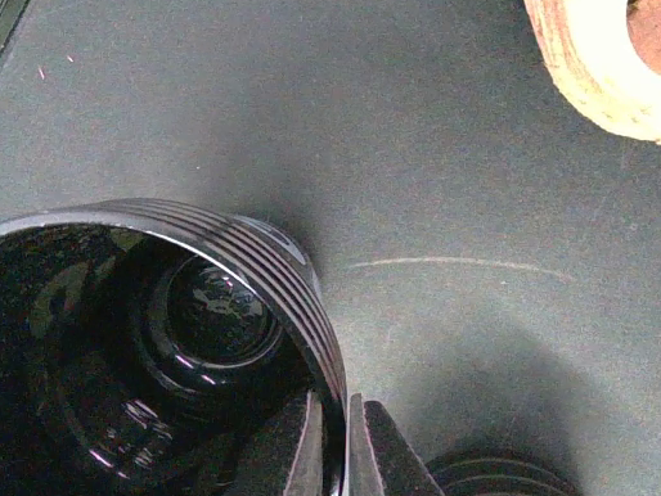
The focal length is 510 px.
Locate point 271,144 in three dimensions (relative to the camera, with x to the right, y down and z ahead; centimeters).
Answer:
(-2.3, -4.0, 19.7)

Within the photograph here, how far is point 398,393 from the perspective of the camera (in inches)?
8.23

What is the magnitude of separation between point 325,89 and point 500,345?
122 millimetres

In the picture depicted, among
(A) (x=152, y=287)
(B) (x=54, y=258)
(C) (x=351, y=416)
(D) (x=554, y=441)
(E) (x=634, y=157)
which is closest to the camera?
(C) (x=351, y=416)

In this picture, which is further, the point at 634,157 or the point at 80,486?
the point at 634,157

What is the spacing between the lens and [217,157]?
0.199 m

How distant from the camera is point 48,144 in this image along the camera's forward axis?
20.5 centimetres

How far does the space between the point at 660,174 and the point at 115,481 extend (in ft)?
0.677

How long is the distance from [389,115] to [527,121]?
0.169ft

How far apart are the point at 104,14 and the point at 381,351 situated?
171 millimetres

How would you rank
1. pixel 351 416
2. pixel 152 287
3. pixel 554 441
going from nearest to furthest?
pixel 351 416
pixel 152 287
pixel 554 441

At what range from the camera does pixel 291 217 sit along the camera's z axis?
201mm

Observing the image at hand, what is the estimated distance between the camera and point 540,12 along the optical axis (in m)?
0.132

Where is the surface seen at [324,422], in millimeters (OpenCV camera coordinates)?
(-1, 31, 90)

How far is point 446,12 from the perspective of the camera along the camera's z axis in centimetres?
18.3

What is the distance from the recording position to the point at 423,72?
0.614 feet

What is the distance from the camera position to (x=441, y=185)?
0.635 feet

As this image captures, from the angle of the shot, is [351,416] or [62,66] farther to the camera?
[62,66]

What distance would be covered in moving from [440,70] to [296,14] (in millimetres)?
57

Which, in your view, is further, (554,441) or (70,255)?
(554,441)

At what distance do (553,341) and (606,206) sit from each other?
5.6 cm

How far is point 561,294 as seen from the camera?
19.6 centimetres

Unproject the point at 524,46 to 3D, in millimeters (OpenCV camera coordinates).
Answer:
(70, -73, 183)
